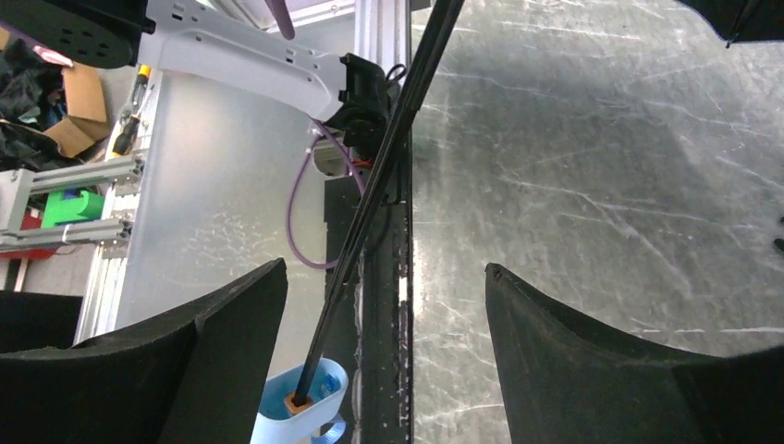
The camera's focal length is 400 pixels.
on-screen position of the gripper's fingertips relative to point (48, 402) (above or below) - above
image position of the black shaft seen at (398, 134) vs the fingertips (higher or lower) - higher
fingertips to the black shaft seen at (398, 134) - 5.1 cm
